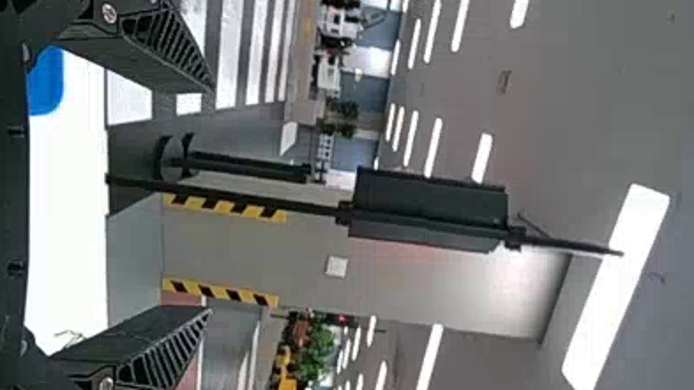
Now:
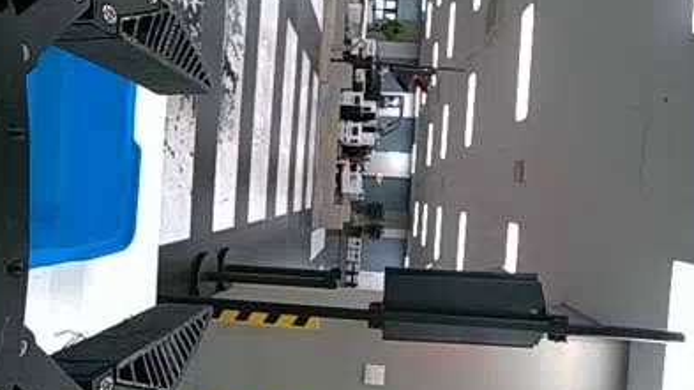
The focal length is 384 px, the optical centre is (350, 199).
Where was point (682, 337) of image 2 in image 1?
[621, 255]
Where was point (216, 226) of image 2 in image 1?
[180, 110]
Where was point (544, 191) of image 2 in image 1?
[524, 105]
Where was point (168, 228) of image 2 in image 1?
[124, 106]
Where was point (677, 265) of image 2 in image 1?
[633, 189]
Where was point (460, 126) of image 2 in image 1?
[449, 26]
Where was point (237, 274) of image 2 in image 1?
[203, 161]
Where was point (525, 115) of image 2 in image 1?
[521, 22]
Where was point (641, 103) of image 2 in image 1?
[646, 18]
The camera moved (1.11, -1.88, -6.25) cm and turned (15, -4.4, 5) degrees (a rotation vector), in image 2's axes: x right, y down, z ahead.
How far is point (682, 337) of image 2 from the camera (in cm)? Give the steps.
Same point in image 1: (621, 255)
Lens distortion: small
Without the rotation = (621, 255) rotated by (-15, 4.4, -5) degrees = (699, 342)
Parallax in x = 699 - 682 = 17 px
Pixels from centre = 699 - 350 = 349 px
Depth = (focal length × move right - pixels from centre × move ahead) / parallax = (384 × 1.11 - 349 × (-6.25)) / 17 = (426.24 - (-2181.25)) / 17 = 2607.49 / 17 = 153.4 cm
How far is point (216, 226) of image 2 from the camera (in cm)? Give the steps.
Same point in image 1: (180, 110)
Lens distortion: small
Without the rotation = (180, 110) rotated by (-15, 4.4, -5) degrees = (215, 226)
Parallax in x = 215 - 216 = -1 px, too small to triangulate
Depth ≈ 267.5 cm
